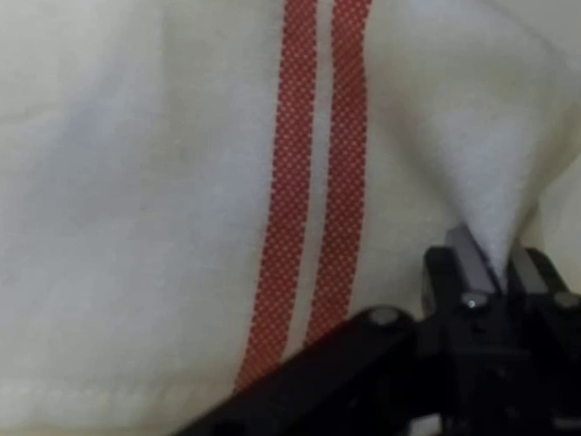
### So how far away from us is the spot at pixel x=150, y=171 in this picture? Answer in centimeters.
Somewhere near 16.7cm.

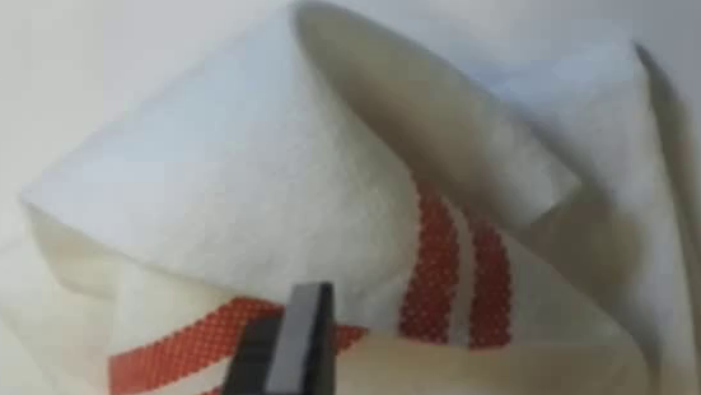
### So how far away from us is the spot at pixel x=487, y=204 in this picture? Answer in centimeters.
Somewhere near 20.1cm.

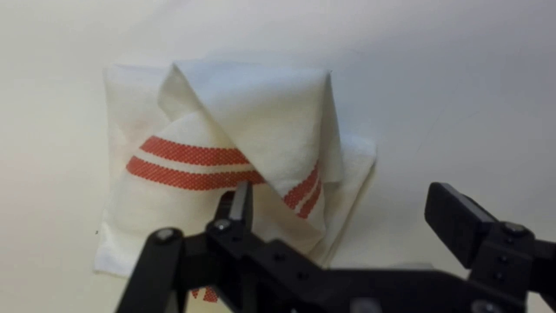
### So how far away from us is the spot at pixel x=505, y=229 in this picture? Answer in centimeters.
Somewhere near 11.4cm.

